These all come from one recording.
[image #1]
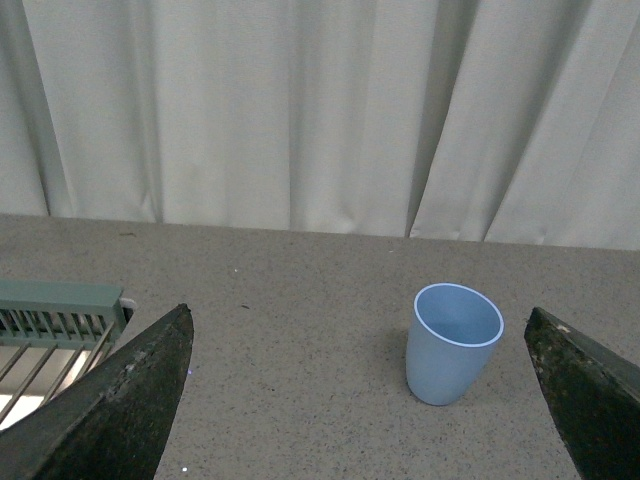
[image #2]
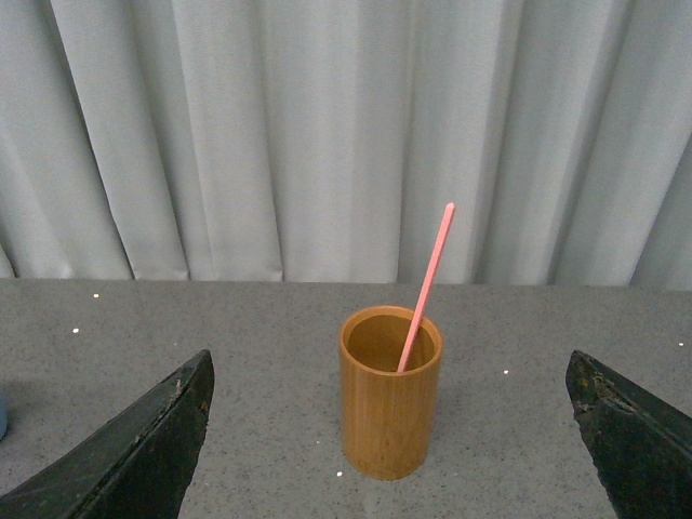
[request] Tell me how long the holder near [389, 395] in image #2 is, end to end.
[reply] Roughly 6 inches
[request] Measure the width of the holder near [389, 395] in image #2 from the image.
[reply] Roughly 3 inches
